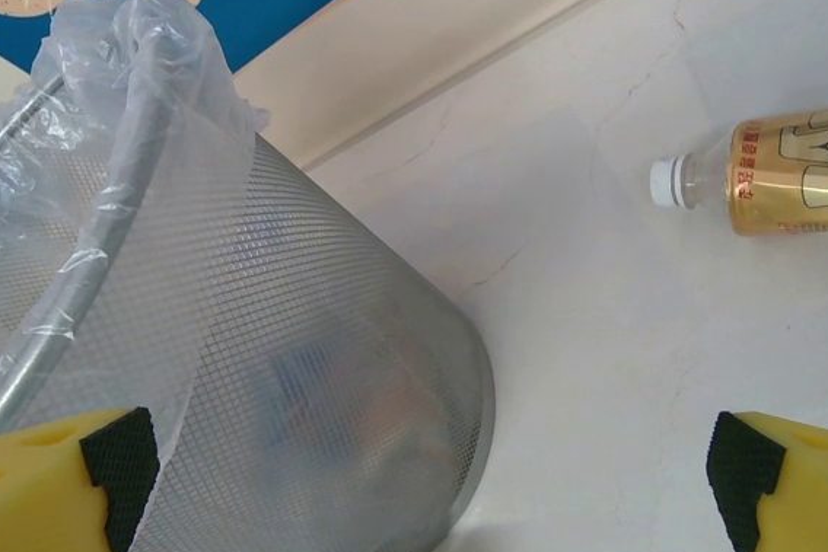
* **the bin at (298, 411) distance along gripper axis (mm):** 116
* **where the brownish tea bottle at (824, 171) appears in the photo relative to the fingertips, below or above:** above
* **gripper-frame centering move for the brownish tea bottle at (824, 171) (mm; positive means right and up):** (185, -21)
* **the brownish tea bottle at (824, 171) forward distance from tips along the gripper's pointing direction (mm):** 186
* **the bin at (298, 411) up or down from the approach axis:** down
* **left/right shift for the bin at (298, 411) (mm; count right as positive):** -57
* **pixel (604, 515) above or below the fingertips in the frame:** below
